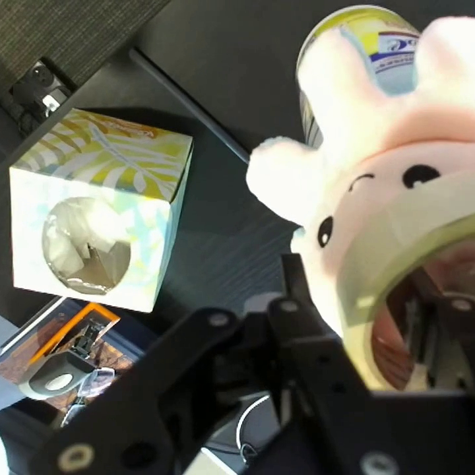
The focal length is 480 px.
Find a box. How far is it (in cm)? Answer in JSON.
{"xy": [99, 175], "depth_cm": 35.5}
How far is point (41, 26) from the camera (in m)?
1.09
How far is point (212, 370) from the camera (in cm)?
11.0
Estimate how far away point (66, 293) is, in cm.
39.7
